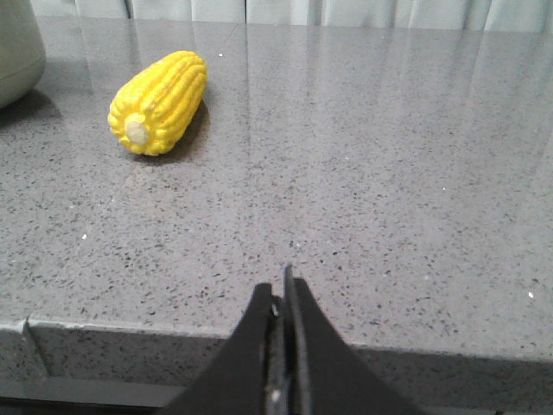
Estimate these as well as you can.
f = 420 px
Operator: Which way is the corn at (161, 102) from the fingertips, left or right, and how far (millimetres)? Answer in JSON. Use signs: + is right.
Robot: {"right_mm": -80}
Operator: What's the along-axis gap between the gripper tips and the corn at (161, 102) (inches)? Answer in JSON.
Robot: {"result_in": 7.5}
